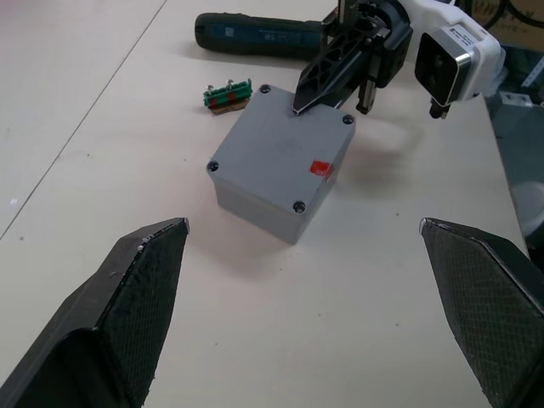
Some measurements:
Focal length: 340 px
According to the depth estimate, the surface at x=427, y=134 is 320 mm from the camera.
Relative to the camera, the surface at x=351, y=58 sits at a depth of 225 mm.
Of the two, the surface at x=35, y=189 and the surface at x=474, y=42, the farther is the surface at x=35, y=189.
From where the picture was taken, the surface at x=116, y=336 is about 60 mm away.
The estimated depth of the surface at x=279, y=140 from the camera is 216 mm.
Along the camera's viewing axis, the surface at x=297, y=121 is 220 mm out.
